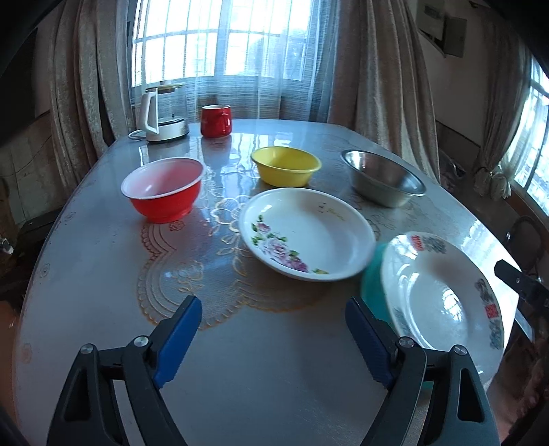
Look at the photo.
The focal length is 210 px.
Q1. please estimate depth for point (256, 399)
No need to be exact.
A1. 0.12 meters

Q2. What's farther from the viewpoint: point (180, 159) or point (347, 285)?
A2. Point (180, 159)

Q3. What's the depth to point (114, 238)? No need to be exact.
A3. 0.21 meters

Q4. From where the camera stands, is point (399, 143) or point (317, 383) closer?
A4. Point (317, 383)

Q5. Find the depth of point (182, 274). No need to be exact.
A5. 0.19 meters

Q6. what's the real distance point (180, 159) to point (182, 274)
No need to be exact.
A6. 0.18 meters

